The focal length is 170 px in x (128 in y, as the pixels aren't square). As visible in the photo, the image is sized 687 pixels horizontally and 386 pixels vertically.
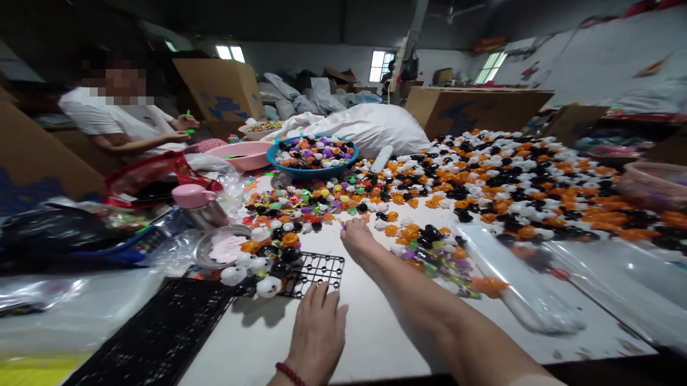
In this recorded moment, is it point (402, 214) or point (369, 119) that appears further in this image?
point (369, 119)

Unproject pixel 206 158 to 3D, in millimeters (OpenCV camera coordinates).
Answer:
(-508, -182, 657)

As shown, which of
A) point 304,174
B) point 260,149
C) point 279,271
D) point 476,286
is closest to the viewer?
point 279,271

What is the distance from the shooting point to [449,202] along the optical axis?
64.7cm

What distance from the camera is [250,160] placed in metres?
0.805

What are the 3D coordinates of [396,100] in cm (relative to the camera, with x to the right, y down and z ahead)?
(65.7, -139.9, 191.6)

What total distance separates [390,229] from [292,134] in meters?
1.178

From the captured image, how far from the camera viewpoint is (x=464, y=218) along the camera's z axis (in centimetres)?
57.6

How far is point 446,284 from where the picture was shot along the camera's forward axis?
37.2cm

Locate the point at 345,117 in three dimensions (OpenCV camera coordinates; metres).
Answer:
(0.049, -0.672, 1.133)

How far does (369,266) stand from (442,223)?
0.339 metres

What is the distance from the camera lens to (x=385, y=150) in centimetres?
81.6

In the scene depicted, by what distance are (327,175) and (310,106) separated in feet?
9.862

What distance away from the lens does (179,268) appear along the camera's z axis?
1.305 ft

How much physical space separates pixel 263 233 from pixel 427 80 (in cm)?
816.7

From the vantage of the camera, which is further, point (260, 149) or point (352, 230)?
point (260, 149)

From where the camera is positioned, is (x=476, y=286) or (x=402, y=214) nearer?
(x=476, y=286)

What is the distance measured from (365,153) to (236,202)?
2.139 ft

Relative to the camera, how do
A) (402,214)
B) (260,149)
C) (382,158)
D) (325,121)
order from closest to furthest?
(402,214) < (382,158) < (260,149) < (325,121)

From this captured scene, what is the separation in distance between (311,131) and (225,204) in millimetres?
667

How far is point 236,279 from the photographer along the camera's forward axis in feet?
0.986

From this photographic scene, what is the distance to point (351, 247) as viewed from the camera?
1.440 ft

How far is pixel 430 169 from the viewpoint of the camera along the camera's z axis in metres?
0.743
